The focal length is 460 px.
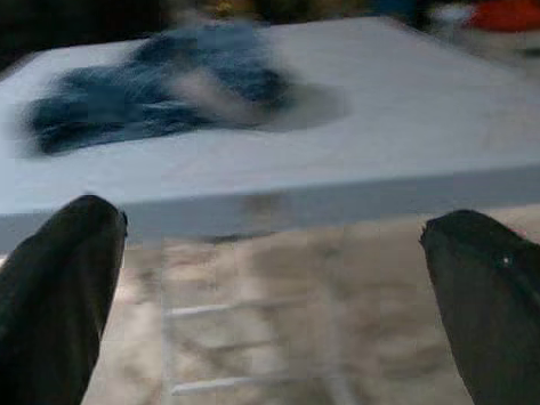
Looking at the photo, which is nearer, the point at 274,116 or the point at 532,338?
the point at 532,338

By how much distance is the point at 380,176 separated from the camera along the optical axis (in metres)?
0.413

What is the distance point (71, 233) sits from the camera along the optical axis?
7.8 cm

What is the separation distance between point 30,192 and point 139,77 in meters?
0.179

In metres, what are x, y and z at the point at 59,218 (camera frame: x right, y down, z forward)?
(-0.038, 0.003, 0.082)

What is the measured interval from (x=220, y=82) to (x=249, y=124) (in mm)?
54

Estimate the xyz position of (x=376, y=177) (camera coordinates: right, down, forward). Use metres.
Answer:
(0.090, -0.022, 0.411)

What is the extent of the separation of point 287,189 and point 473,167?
17.0 centimetres

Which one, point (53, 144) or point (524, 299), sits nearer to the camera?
point (524, 299)

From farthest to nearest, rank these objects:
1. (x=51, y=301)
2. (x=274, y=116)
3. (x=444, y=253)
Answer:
1. (x=274, y=116)
2. (x=444, y=253)
3. (x=51, y=301)

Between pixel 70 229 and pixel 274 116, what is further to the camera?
pixel 274 116

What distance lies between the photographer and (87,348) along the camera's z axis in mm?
76

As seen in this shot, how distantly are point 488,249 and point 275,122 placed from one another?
0.459 metres

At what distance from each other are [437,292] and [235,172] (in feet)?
1.087

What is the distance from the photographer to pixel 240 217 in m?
0.395

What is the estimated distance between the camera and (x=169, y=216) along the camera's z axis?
0.389 metres

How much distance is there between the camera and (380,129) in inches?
19.97

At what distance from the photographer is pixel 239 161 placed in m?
0.442

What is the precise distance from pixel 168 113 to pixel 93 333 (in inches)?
17.65

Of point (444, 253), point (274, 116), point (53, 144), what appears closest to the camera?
point (444, 253)

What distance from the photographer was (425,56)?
87.6 cm

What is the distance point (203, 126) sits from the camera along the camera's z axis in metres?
0.515

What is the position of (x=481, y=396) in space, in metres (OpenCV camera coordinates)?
(0.036, 0.034, 0.083)
